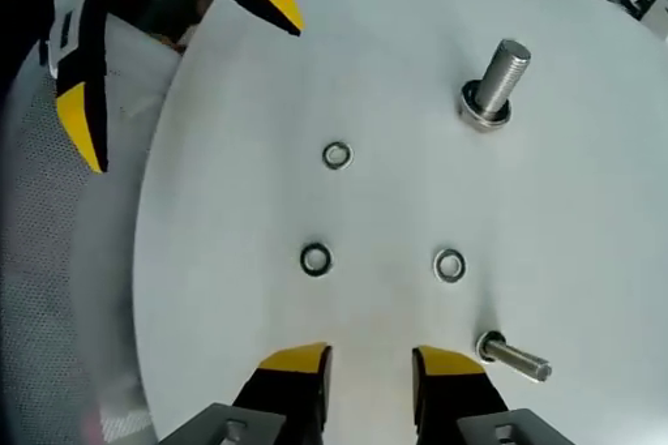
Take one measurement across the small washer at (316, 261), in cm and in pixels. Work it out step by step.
Actual size: about 1.9 cm
Edge pixels: (316, 243), (316, 277)
Size in the image = 277 - 243 = 34 px
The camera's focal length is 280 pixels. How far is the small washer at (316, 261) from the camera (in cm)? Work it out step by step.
Distance = focal length * actual size / size in the image = 280 * 1.9 / 34 = 15.6 cm
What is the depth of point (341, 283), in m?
0.148
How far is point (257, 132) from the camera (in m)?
0.171
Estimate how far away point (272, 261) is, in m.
0.153
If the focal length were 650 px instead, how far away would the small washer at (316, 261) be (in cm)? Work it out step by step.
Distance = focal length * actual size / size in the image = 650 * 1.9 / 34 = 36.3 cm
